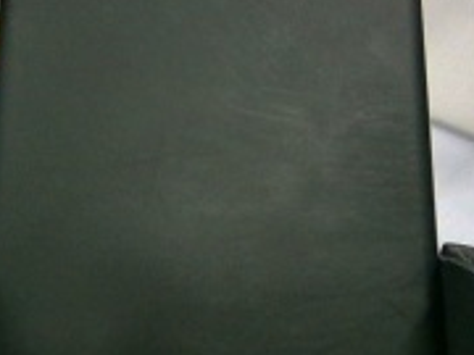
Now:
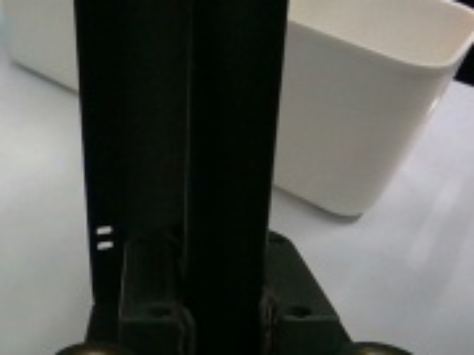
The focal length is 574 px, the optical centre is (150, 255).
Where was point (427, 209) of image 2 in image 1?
out of view
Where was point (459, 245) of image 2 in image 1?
out of view
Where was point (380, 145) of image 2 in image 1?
out of view
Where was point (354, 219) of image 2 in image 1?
out of view
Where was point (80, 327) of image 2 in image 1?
hidden
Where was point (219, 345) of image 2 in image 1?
moved
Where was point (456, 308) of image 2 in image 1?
out of view
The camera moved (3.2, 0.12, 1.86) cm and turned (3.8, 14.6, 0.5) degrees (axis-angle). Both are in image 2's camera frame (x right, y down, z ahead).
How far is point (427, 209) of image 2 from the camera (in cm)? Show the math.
Same point in image 1: out of view, so can't triangulate
Estimated depth ≈ 32.7 cm
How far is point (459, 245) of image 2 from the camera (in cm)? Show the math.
Same point in image 1: out of view, so can't triangulate
Estimated depth ≈ 30.6 cm
